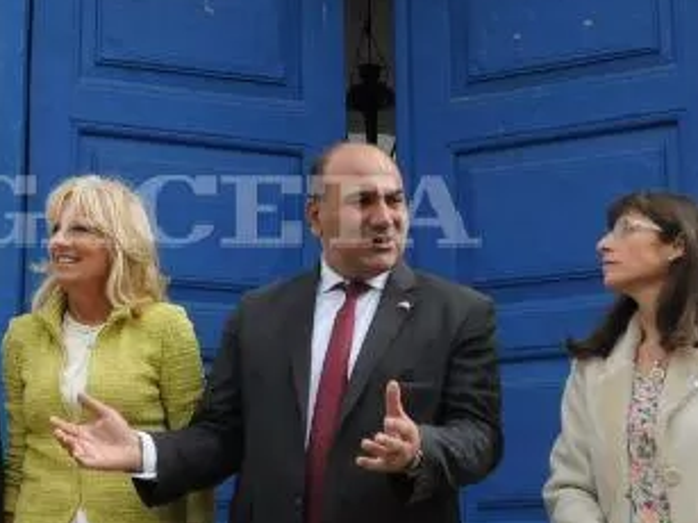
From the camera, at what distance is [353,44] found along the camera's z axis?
8.55 metres

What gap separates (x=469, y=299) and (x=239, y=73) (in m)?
2.03

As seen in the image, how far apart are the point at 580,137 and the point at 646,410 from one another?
6.08ft

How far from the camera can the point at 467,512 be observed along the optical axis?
16.3 ft

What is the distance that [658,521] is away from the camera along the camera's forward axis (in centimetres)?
327

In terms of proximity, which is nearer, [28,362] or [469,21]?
[28,362]

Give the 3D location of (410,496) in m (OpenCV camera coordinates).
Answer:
(0.10, 0.40, 3.15)

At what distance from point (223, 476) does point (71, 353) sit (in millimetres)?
360

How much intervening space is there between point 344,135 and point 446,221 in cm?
39

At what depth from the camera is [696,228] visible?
3.39 metres

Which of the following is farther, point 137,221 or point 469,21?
point 469,21

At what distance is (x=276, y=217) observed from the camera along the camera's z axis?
17.0 feet

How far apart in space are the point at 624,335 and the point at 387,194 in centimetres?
52

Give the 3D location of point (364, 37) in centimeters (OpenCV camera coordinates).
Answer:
(7, -101, 818)

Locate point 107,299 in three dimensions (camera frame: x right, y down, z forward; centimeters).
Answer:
(-45, 7, 334)

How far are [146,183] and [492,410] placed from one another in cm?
196

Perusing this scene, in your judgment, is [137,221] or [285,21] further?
[285,21]

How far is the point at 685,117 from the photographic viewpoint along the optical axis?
4.91 meters

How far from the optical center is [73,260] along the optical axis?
10.8 feet

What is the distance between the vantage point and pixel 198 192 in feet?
16.6

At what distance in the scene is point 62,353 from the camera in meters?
3.32
